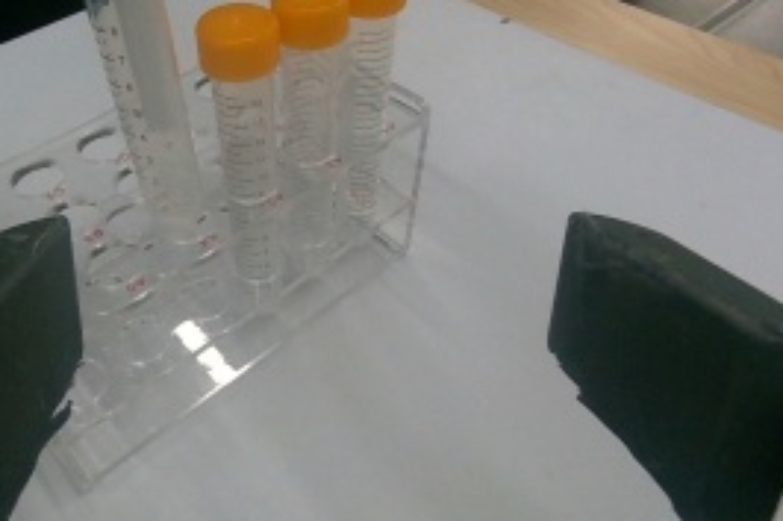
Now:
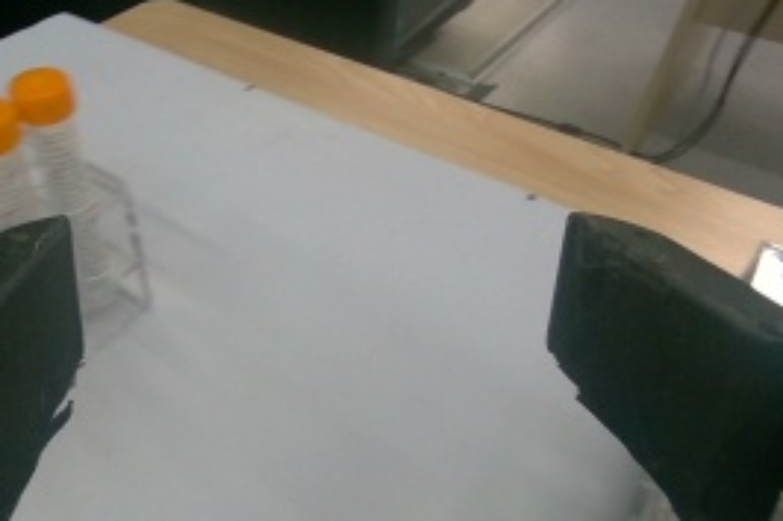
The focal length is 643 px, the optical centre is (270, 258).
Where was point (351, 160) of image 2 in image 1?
[638, 113]
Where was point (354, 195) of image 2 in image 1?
[644, 155]
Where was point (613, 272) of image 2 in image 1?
on the gripper
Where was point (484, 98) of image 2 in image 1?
hidden
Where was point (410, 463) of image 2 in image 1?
hidden
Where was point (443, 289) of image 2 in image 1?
[774, 283]
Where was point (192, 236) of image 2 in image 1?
[448, 181]
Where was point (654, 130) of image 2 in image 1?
out of view
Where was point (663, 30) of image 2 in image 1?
out of view
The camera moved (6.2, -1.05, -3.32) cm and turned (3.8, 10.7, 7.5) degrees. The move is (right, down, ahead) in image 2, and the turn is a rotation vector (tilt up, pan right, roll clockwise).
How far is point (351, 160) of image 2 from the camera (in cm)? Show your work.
Match in image 1: (638, 113)
Lens distortion: small
Corrected for the turn = (638, 113) rotated by (-3.8, -10.7, -7.5) degrees = (472, 132)
Disparity in x = 472 − 351 = 121 px
Pixels from centre = 472 − 270 = 202 px
Depth = (focal length × move right − pixels from centre × move ahead) ÷ disparity = (643 × 6.2 − 202 × (-3.32)) ÷ 121 = (3986.6 − (-670.64)) ÷ 121 = 4657.24 ÷ 121 = 38.5 cm
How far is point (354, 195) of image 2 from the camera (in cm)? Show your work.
Match in image 1: (644, 155)
Lens distortion: small
Corrected for the turn = (644, 155) rotated by (-3.8, -10.7, -7.5) degrees = (483, 169)
Disparity in x = 483 − 354 = 129 px
Pixels from centre = 483 − 270 = 213 px
Depth = (focal length × move right − pixels from centre × move ahead) ÷ disparity = (643 × 6.2 − 213 × (-3.32)) ÷ 129 = (3986.6 − (-707.16)) ÷ 129 = 4693.76 ÷ 129 = 36.4 cm
